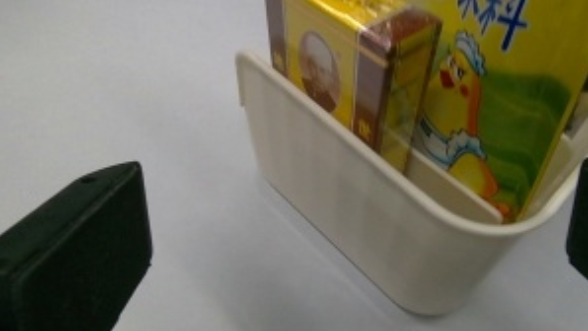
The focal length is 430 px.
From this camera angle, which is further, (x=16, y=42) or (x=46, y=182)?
(x=16, y=42)

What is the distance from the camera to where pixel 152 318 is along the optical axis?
0.635 feet

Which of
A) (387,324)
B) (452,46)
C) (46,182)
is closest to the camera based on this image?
(452,46)

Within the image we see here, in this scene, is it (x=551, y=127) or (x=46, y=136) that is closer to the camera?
(x=551, y=127)

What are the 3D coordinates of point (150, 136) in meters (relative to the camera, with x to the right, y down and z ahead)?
(-0.085, -0.017, 0.262)

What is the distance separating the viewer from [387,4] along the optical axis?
0.136m

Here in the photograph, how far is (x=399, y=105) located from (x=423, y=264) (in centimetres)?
5.7

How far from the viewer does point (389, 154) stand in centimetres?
16.1

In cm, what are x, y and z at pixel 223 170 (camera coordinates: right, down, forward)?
(-3.9, 0.2, 24.6)

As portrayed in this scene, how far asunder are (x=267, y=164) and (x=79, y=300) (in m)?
0.157

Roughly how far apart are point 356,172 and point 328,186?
0.028 m

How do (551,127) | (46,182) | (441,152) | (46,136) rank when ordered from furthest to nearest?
1. (46,136)
2. (46,182)
3. (441,152)
4. (551,127)

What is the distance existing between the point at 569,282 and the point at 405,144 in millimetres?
121

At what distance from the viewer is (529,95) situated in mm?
118

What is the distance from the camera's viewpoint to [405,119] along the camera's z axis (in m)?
0.153

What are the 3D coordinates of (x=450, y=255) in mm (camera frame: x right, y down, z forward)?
(50, 28, 135)

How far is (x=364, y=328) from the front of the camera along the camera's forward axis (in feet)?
0.625

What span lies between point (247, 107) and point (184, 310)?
9.5 centimetres

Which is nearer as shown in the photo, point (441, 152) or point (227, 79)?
point (441, 152)

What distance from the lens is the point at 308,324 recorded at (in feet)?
0.630

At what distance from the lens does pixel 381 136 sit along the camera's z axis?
14.9cm

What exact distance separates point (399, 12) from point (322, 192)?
0.082 m

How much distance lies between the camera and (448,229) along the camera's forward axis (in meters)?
0.125
